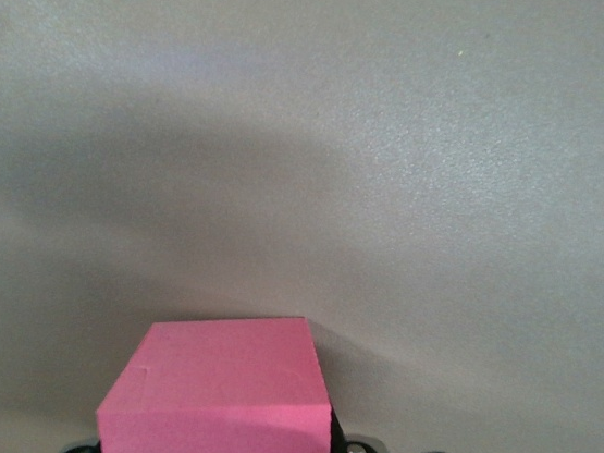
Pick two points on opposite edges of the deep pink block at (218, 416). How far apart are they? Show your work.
True size: about 6.0 cm
Endpoints: (97, 416), (330, 416)
Apparent size = 330 - 97 = 233 px
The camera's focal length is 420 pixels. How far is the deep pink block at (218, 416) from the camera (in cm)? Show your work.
Distance from the camera = focal length * true size / apparent size = 420 * 6.0 / 233 = 10.8 cm
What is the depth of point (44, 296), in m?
0.167
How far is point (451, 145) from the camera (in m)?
0.143
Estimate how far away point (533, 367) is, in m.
0.160
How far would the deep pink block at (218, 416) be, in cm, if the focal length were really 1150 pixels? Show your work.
Distance from the camera = focal length * true size / apparent size = 1150 * 6.0 / 233 = 29.6 cm
